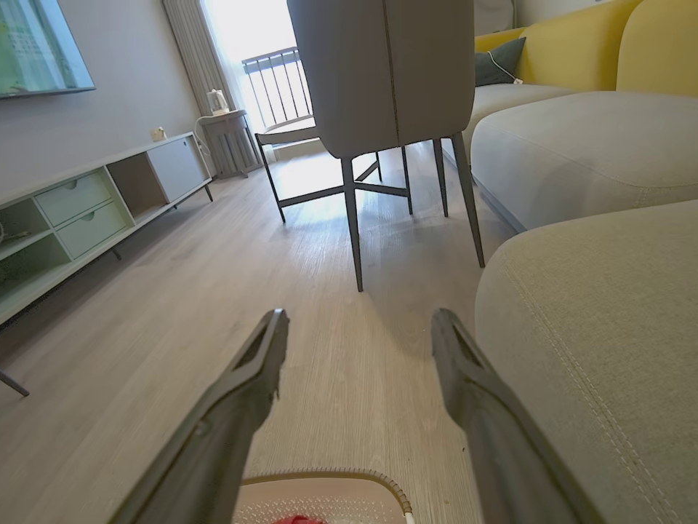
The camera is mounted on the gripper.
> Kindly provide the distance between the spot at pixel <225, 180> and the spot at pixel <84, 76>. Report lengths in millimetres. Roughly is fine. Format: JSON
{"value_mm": 1515}
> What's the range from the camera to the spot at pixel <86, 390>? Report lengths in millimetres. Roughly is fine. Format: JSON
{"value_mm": 1047}
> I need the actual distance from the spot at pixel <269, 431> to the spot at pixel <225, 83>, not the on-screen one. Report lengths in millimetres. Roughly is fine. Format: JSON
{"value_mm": 3742}
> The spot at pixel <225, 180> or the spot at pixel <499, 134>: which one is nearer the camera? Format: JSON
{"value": "spot at pixel <499, 134>"}
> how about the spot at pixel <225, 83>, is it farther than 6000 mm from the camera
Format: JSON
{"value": false}
